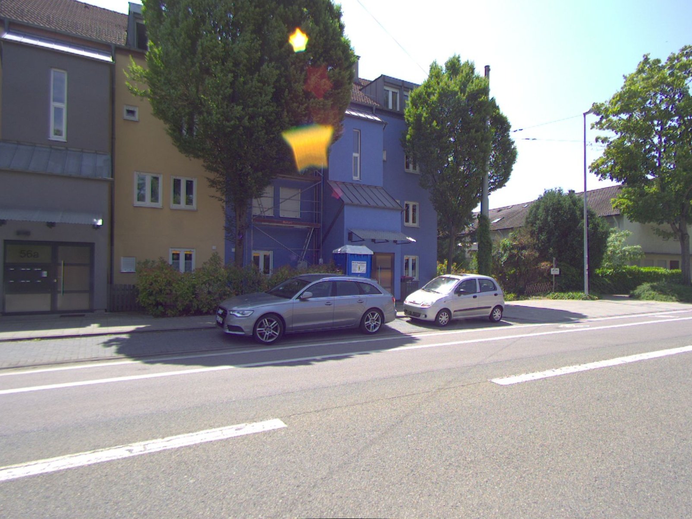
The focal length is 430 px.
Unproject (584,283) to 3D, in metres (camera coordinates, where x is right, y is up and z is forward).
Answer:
(15.27, -1.47, 27.09)

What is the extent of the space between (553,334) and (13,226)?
47.9 feet

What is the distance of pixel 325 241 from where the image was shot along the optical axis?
730 inches

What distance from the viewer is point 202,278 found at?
43.0ft

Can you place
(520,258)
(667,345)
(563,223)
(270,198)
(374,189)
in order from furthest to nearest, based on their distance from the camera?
(520,258) → (563,223) → (374,189) → (270,198) → (667,345)

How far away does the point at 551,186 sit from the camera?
28.9m

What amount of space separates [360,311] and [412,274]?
11.7 m

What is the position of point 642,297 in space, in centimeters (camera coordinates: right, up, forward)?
(1632, -201, 2328)

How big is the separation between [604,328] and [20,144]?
58.2 ft

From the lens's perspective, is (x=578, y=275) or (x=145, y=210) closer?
(x=145, y=210)

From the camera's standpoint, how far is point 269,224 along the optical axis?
727 inches

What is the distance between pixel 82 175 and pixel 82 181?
19 centimetres

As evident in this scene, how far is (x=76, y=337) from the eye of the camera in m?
9.51

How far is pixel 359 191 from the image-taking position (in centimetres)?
1877

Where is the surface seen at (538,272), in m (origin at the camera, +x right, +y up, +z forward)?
(12.77, -0.83, 28.14)

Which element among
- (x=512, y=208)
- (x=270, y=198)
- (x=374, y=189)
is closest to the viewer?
(x=270, y=198)

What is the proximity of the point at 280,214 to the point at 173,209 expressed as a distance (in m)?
4.38

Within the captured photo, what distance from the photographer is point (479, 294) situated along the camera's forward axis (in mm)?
13686

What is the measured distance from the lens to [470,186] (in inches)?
796

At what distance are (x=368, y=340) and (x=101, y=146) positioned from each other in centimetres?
1129

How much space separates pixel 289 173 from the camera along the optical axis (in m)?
17.9

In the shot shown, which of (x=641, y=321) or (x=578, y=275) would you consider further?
(x=578, y=275)

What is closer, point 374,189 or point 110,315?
point 110,315
